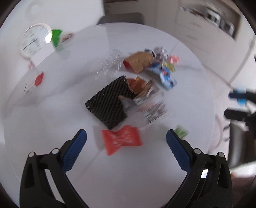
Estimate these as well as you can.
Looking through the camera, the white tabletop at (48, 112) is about twenty-four centimetres away.
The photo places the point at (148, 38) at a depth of forty-four centimetres.
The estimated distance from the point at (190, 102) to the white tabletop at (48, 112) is forty-three centimetres.
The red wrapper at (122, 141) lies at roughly seventeen centimetres from the camera.
